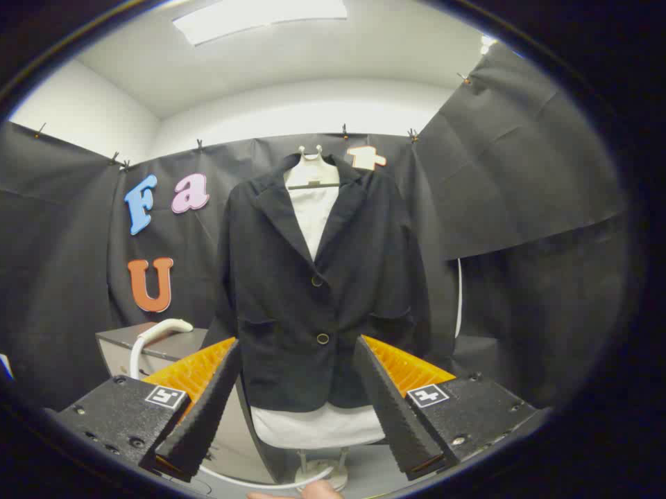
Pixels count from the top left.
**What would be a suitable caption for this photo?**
A dark blazer hangs on a white form in front of a gripper, with colourful letters on the black backdrop.

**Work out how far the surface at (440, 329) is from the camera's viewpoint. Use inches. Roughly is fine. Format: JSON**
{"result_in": 34}

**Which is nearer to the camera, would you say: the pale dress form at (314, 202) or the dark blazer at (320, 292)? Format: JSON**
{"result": "dark blazer"}

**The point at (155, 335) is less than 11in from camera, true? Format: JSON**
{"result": false}

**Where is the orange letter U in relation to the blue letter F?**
The orange U is below the blue F on the backdrop.

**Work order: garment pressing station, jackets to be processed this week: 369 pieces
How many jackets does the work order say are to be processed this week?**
The work order says 369 pieces are to be processed this week.

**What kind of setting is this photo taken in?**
An indoor room hung with black sheeting

